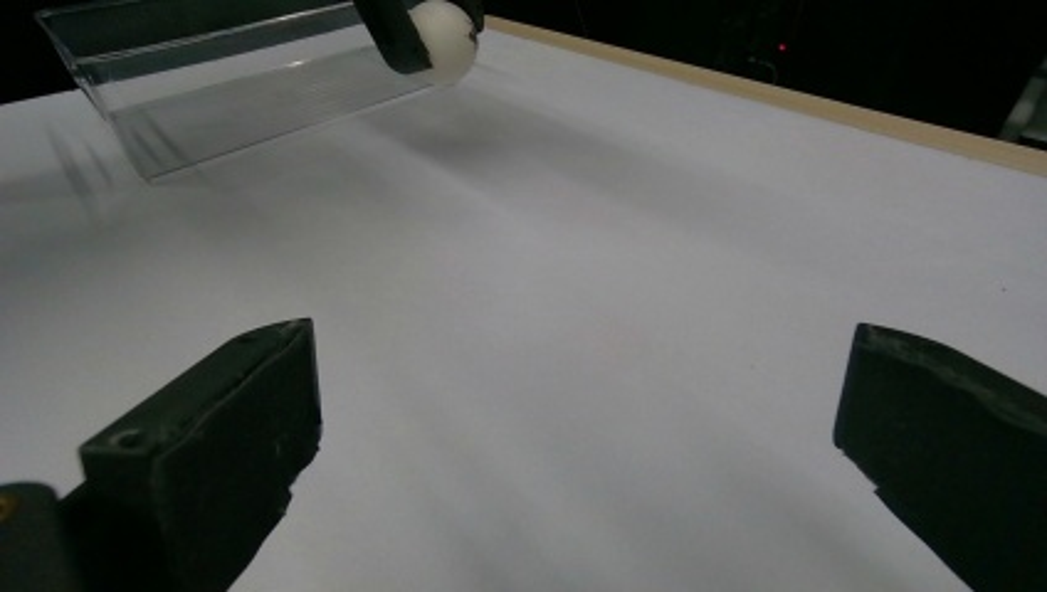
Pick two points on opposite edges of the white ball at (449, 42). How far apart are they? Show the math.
Actual span ≈ 2.5 cm
Edge pixels: (427, 43), (476, 41)
Span in pixels = √((476 - 427)² + (43 - 41)²) = 49 px
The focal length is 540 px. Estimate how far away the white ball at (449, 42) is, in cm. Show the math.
Distance from the camera = focal length × actual span / span in pixels = 540 × 2.5 / 49 = 27.6 cm
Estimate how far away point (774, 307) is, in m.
0.234
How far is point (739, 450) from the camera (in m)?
0.182
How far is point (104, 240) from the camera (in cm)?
30.5
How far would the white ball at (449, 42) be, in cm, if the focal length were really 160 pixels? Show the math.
Distance from the camera = focal length × actual span / span in pixels = 160 × 2.5 / 49 = 8.2 cm
